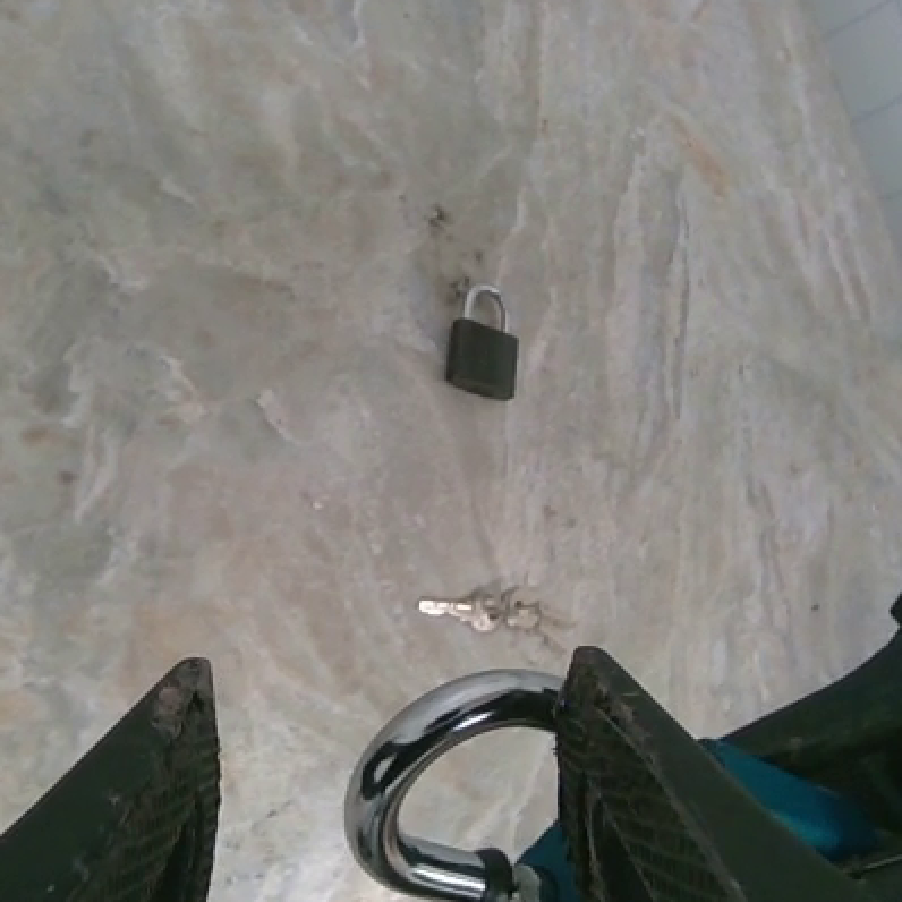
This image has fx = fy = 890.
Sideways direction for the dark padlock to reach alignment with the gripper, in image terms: left.
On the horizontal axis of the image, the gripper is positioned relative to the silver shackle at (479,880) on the left.
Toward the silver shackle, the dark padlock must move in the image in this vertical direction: down.
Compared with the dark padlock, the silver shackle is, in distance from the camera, closer.
